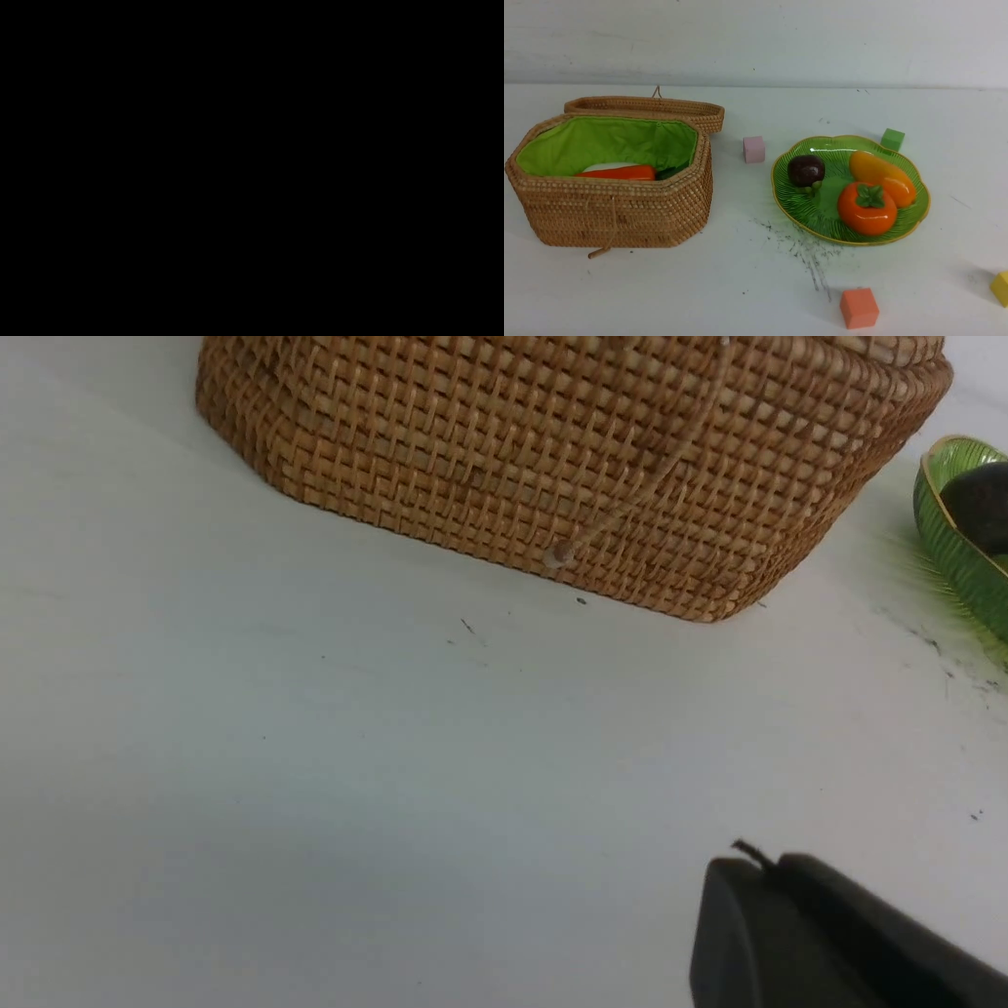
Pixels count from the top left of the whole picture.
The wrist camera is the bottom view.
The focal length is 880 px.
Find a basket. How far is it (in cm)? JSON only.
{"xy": [571, 464], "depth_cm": 31.6}
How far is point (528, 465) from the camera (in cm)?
31.6
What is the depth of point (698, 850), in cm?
29.5
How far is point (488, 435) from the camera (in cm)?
30.8
